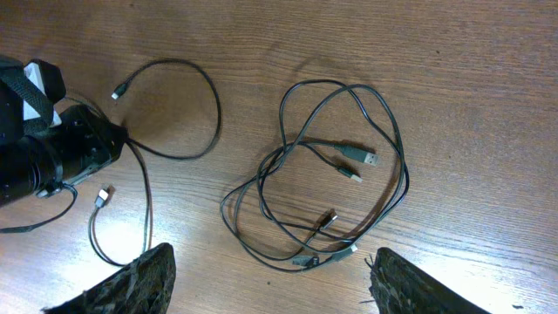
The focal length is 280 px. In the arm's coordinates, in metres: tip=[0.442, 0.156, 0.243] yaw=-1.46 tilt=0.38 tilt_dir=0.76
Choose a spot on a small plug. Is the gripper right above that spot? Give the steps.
Small plug: at (345, 171)
Where the gripper would land: (326, 160)
Gap right in the image ≈ 0.023 m
Gap up in the image ≈ -0.012 m
Image right, in the arm's axes = (cos(yaw), sin(yaw)) = (cos(-1.46), sin(-1.46)) = (0.111, -0.994)
Image up, in the arm's axes = (-sin(yaw), cos(yaw)) = (0.994, 0.111)
Move = gap right × image right + gap up × image up = 0.023 × (0.111, -0.994) + (-0.012) × (0.994, 0.111) = (-0.009, -0.024) m
Target = tip + move = (0.442, 0.156) + (-0.009, -0.024) = (0.433, 0.132) m
Length of the move = √((-0.009)² + (-0.024)²) = 0.026 m
Lined up (within 0.02 m)? 0.026 ≥ 0.02, so no
